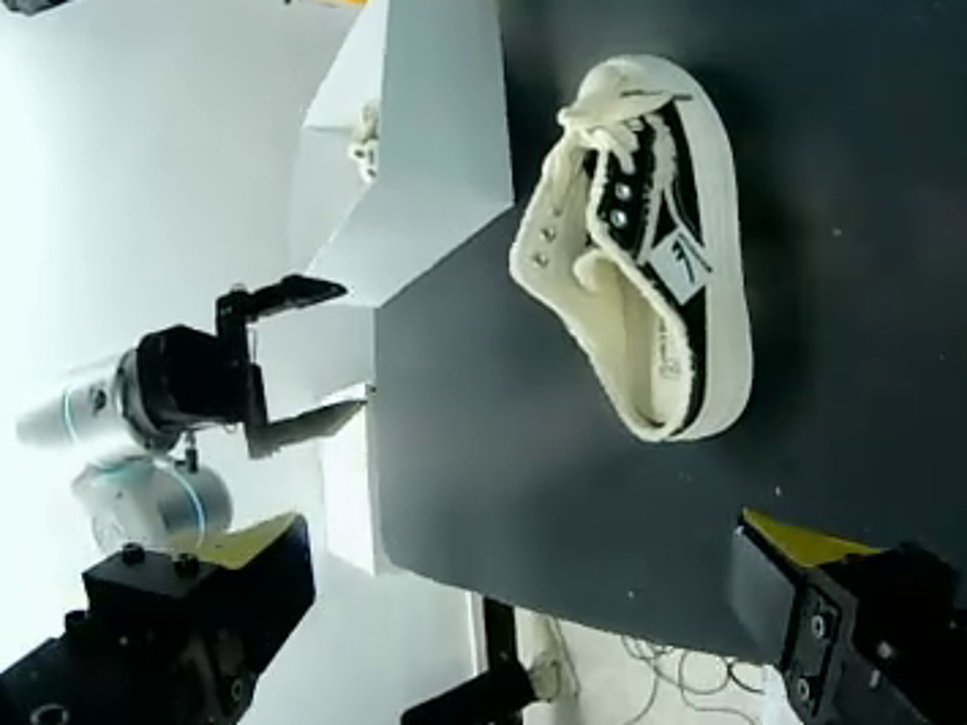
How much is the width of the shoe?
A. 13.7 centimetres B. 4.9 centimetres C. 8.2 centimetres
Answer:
A. 13.7 centimetres
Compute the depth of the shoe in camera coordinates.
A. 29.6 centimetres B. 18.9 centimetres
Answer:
A. 29.6 centimetres
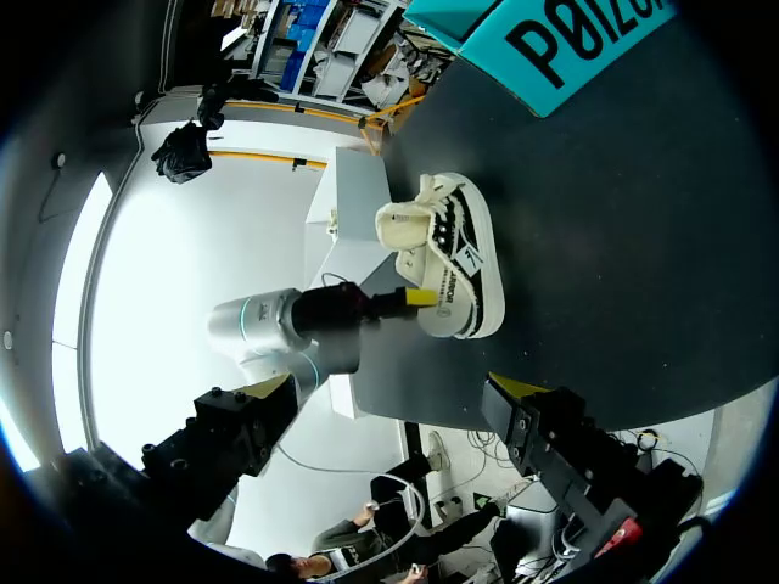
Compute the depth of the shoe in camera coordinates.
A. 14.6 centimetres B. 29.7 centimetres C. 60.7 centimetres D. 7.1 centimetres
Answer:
B. 29.7 centimetres
